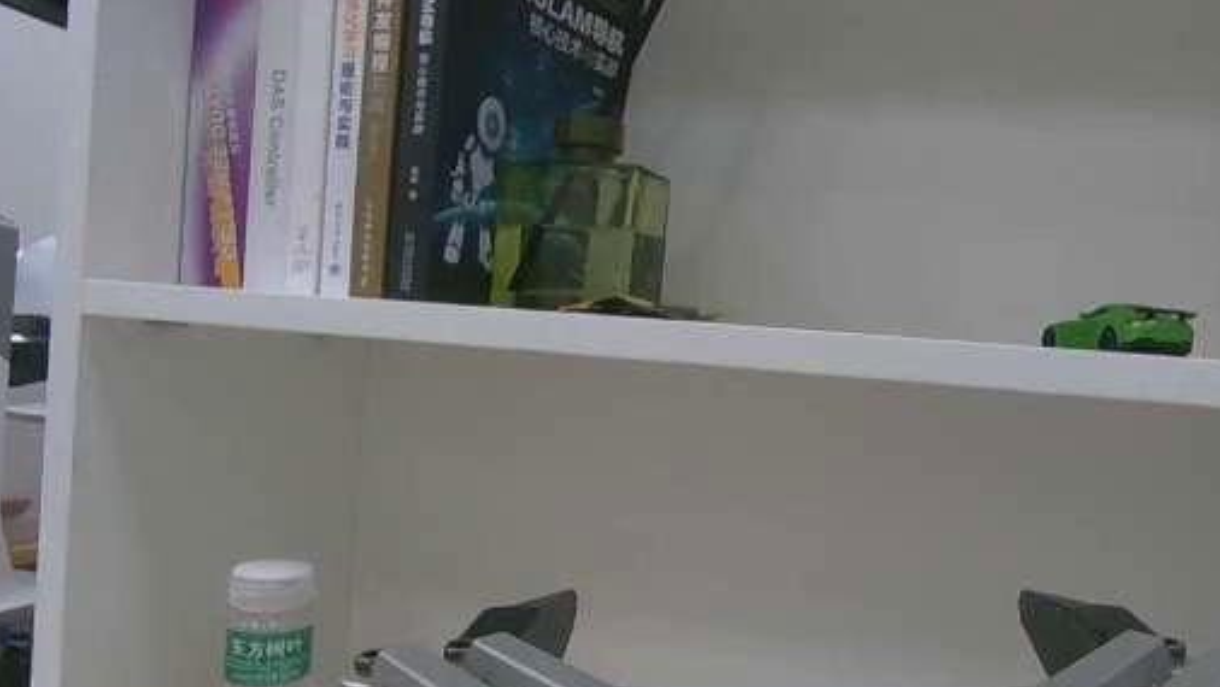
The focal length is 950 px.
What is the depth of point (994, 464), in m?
0.598
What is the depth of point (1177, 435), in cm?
57.3
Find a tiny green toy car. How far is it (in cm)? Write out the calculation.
Pixel: (1110, 329)
Opposite edges: (1053, 323), (1192, 332)
Size in the image = sqrt((1192 - 1053)**2 + (332 - 323)**2) = 139 px
Actual size ~ 6.4 cm
Distance = focal length * actual size / size in the image = 950 * 6.4 / 139 = 43.7 cm
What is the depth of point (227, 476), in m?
0.573
